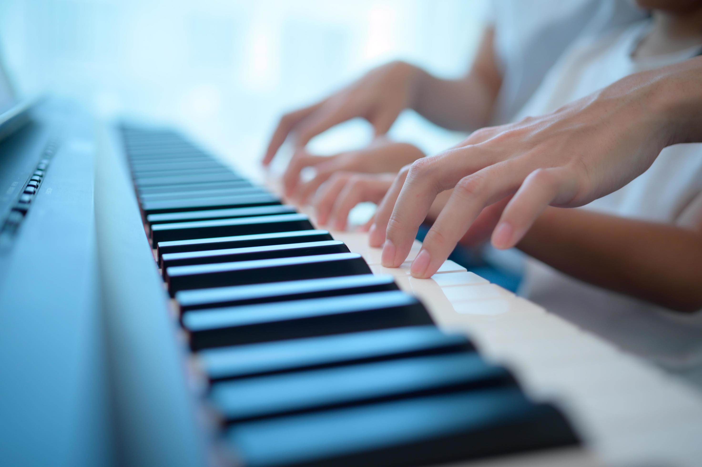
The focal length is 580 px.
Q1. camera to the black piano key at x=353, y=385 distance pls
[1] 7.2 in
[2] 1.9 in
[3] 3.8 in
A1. [1]

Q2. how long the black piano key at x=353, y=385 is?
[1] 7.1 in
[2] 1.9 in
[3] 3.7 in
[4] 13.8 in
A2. [3]

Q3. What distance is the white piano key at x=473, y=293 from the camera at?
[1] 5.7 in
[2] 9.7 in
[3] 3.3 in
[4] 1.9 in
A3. [2]

